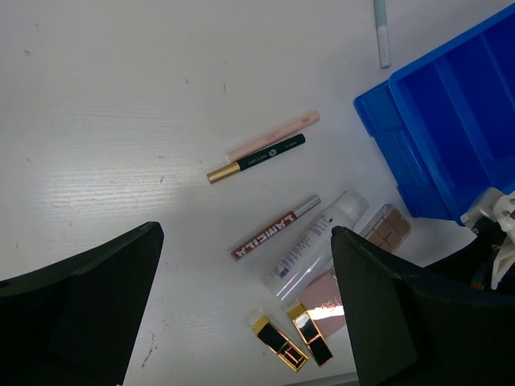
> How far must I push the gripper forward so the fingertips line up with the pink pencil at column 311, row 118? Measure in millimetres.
approximately 250 mm
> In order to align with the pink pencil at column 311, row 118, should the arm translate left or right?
right
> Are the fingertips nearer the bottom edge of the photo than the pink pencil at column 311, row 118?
yes
